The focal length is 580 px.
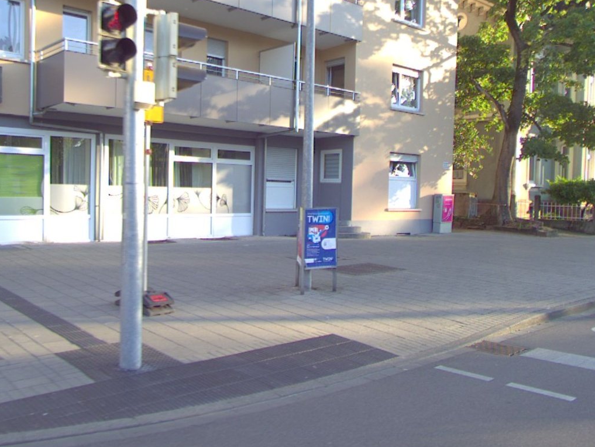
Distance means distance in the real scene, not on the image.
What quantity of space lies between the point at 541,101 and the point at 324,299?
18107 millimetres

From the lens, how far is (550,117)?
2655 centimetres

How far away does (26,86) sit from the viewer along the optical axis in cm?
1209

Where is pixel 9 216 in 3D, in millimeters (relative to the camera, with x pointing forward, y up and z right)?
(12220, 137, -6449)

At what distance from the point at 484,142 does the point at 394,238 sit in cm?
1403

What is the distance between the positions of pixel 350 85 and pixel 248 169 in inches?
160

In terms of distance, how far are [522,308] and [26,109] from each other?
10.3 metres

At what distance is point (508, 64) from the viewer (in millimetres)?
22702

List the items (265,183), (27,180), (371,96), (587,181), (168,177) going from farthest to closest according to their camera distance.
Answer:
(587,181), (371,96), (265,183), (168,177), (27,180)

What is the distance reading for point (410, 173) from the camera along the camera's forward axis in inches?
808

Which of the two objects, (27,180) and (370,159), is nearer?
(27,180)

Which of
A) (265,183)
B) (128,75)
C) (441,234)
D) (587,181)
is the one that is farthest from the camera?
(587,181)

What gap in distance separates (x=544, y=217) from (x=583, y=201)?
5.19 feet

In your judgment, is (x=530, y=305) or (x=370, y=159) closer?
(x=530, y=305)

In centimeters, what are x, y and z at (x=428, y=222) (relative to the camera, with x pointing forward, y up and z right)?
(2109, 4, 443)

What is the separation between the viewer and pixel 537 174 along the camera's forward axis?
30.8 metres

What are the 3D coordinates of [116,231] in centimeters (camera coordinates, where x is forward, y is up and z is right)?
(1423, -19, -457)

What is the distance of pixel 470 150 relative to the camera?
26.3 meters

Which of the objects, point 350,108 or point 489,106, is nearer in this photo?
point 350,108

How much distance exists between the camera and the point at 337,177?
18623 millimetres

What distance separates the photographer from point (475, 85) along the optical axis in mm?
25046

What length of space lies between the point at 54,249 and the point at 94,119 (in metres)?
3.45

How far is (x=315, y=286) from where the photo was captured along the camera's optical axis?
363 inches
